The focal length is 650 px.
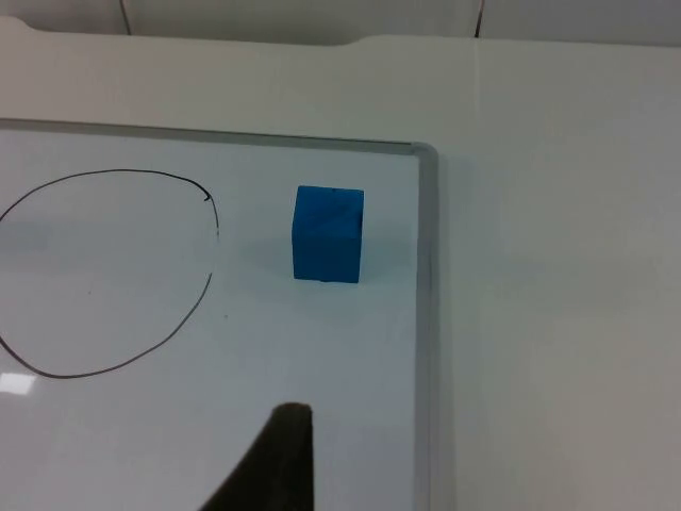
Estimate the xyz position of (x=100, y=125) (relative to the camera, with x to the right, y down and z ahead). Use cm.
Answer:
(-21.8, -13.7, 59.8)

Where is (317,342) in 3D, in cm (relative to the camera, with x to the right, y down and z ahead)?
(-1.5, 4.7, 44.3)

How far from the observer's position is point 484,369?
43.3 cm

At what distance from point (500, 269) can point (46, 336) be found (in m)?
0.328

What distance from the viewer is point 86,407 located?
0.410 m

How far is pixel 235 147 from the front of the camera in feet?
1.902

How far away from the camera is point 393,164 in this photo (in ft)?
1.865

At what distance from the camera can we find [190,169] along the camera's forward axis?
56.0 centimetres

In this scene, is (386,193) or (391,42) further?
(391,42)

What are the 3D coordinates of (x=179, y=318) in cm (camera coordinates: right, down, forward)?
(-11.2, 3.1, 45.5)

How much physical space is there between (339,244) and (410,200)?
11.5 cm

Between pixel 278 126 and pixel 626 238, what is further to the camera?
pixel 278 126

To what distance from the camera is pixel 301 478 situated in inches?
3.76

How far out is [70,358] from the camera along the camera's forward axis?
1.423ft

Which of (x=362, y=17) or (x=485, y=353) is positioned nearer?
(x=485, y=353)

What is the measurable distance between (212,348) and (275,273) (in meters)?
0.078

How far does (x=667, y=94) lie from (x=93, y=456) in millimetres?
606

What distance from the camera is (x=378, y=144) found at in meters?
0.585

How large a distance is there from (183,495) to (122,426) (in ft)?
0.203

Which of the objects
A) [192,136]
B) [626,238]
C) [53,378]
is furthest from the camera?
[192,136]

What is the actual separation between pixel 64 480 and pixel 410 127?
412 mm

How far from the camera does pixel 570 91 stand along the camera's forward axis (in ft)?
2.125

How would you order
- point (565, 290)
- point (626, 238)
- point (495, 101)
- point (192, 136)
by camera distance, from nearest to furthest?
point (565, 290) < point (626, 238) < point (192, 136) < point (495, 101)
